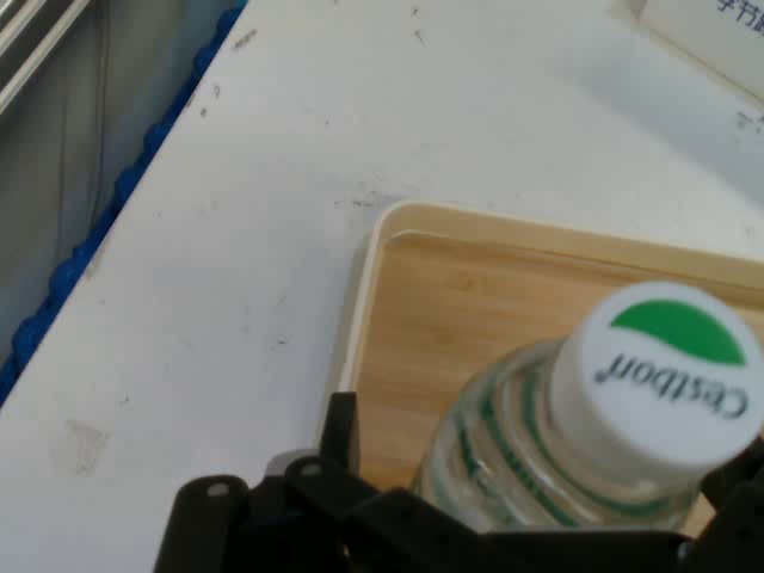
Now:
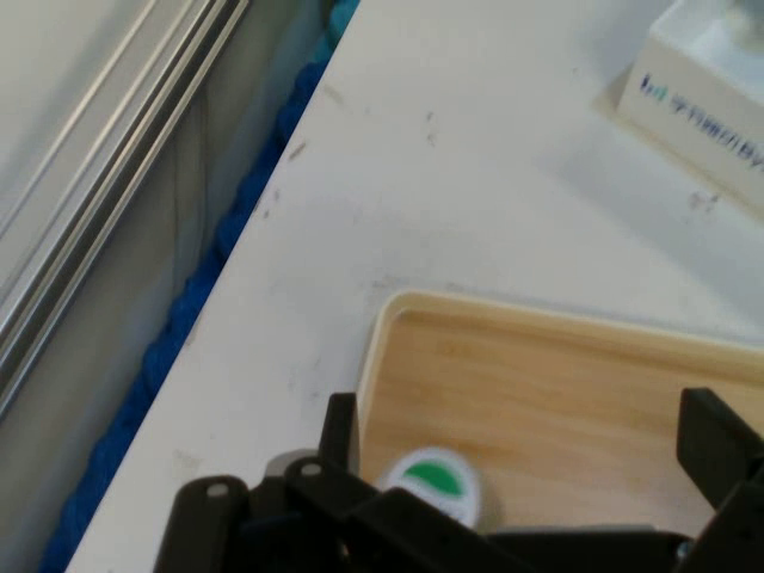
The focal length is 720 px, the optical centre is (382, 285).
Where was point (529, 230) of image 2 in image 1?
[551, 145]
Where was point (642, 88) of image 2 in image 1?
out of view
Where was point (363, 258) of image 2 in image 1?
[340, 170]
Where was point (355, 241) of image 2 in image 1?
[328, 149]
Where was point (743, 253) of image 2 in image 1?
out of view
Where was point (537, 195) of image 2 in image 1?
[557, 105]
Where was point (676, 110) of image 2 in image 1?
[723, 7]
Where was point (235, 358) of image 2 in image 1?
[163, 293]
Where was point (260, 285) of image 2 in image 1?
[199, 199]
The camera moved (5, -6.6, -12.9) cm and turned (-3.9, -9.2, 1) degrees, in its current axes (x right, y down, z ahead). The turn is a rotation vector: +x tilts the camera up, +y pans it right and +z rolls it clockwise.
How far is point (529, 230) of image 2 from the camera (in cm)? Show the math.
In image 1: (551, 145)
Lens distortion: small
Corrected for the turn = (551, 145) rotated by (3.9, 9.2, -1) degrees = (680, 80)
Disparity in x = 680 - 529 = 151 px
Pixels from centre = 680 - 382 = 298 px
Depth = (focal length × move right - pixels from centre × move ahead) / disparity = (720 × 5 - 298 × (-12.9)) / 151 = (3600 - (-3844.2)) / 151 = 7444.2 / 151 = 49.3 cm
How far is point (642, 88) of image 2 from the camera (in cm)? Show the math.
In image 1: out of view, so can't triangulate
Depth ≈ 49.4 cm
